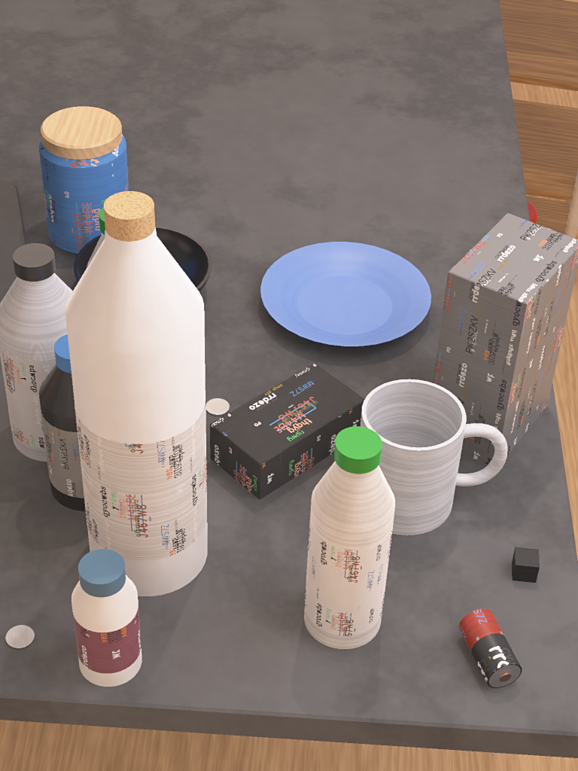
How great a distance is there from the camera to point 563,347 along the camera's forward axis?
86.14 inches

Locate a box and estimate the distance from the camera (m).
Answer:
(284, 430), 1.041 m

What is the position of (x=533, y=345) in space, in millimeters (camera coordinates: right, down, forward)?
(188, -31, 1016)

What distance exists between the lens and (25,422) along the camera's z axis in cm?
103.9

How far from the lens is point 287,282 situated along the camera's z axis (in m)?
1.233

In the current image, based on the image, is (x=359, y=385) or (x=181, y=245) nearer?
(x=359, y=385)

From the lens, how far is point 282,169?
1399 mm

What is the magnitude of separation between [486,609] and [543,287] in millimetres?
240

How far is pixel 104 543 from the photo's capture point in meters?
0.939

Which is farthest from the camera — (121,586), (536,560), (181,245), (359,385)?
(181,245)

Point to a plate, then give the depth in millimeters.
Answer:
[345,294], 1234 millimeters

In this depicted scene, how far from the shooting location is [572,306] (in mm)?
2271

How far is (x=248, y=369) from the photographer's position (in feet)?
3.793

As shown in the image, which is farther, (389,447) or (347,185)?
(347,185)

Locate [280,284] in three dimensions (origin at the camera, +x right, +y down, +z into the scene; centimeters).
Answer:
(-0.8, -9.4, 122.7)

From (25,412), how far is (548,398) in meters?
0.436

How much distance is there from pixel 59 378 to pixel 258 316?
0.295 metres

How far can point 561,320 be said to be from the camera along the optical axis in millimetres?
1058

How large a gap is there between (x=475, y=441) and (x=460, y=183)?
1.360ft
